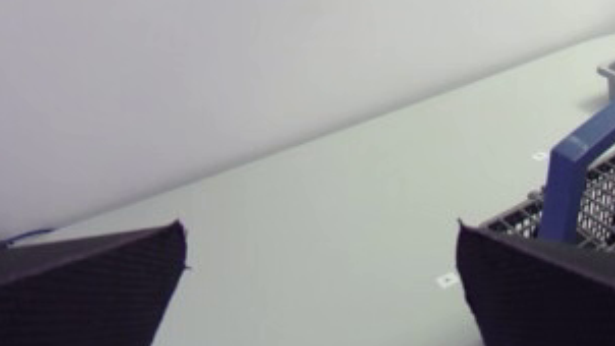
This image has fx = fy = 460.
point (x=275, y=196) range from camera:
61.2 centimeters
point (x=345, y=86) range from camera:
72.1 centimeters
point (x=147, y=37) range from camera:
60.4 centimeters
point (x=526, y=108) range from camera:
64.0 centimeters
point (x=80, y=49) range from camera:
58.2 centimeters
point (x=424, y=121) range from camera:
68.9 centimeters
